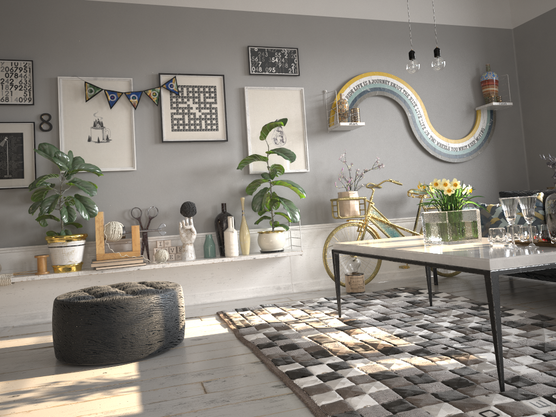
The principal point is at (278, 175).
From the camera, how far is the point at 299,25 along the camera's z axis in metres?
4.64

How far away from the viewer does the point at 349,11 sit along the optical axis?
4.82 meters

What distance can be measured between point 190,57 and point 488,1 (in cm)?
344

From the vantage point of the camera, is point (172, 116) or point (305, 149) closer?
point (172, 116)

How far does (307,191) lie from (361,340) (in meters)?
2.07

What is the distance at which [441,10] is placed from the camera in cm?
516

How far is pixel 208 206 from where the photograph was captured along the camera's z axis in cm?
422

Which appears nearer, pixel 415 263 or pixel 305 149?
pixel 415 263

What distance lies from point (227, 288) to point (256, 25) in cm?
242

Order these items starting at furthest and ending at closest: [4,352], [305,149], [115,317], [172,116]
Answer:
[305,149], [172,116], [4,352], [115,317]

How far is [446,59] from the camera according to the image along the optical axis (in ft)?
16.8

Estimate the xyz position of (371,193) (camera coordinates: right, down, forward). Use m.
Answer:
(0.92, 0.17, 4.71)

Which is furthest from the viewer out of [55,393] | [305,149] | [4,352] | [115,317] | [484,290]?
[305,149]

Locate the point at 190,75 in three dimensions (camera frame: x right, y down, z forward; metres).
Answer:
(-0.77, -0.89, 4.24)

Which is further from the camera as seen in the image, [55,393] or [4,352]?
[4,352]

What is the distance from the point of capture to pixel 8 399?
2090 millimetres

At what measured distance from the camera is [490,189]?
5144 mm

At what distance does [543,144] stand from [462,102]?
95cm

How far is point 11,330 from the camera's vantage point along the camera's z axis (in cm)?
349

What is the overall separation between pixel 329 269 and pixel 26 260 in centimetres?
249

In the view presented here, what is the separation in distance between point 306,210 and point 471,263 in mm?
2639

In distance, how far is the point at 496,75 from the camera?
200 inches

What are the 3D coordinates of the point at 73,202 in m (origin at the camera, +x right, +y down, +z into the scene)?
(-1.65, 0.21, 3.87)
